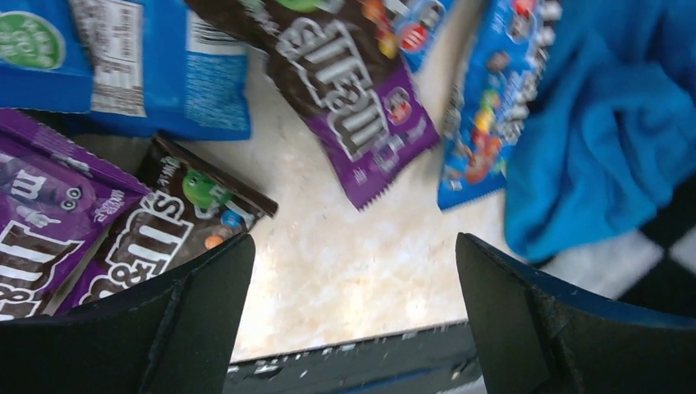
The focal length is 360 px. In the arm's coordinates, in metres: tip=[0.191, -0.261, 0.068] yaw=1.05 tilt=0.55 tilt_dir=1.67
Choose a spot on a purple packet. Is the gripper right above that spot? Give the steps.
Purple packet: at (66, 190)
Going straight down, the gripper lands at: (308, 185)
Offset right in the picture ≈ -0.096 m
Offset up in the picture ≈ 0.030 m
Picture right, in the arm's axes = (cos(yaw), sin(yaw)) = (cos(1.05), sin(1.05)) = (0.498, 0.867)
Picture up, in the arm's axes = (-sin(yaw), cos(yaw)) = (-0.867, 0.498)
Move = offset right × picture right + offset up × picture up = -0.096 × (0.498, 0.867) + 0.030 × (-0.867, 0.498) = (-0.074, -0.068) m
New position = tip + move = (0.191, -0.261) + (-0.074, -0.068) = (0.117, -0.329) m
Length of the move = √((-0.074)² + (-0.068)²) = 0.100 m
Lined up (within 0.02 m)? 0.100 ≥ 0.02, so no
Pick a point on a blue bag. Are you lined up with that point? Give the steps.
Blue bag: at (170, 63)
Going straight down, the gripper lands at: (308, 185)
Offset right in the picture ≈ -0.051 m
Offset up in the picture ≈ 0.071 m
Picture right, in the arm's axes = (cos(yaw), sin(yaw)) = (cos(1.05), sin(1.05)) = (0.498, 0.867)
Picture up, in the arm's axes = (-sin(yaw), cos(yaw)) = (-0.867, 0.498)
Move = offset right × picture right + offset up × picture up = -0.051 × (0.498, 0.867) + 0.071 × (-0.867, 0.498) = (-0.087, -0.009) m
New position = tip + move = (0.191, -0.261) + (-0.087, -0.009) = (0.104, -0.270) m
Length of the move = √((-0.087)² + (-0.009)²) = 0.087 m
Lined up (within 0.02 m)? 0.087 ≥ 0.02, so no
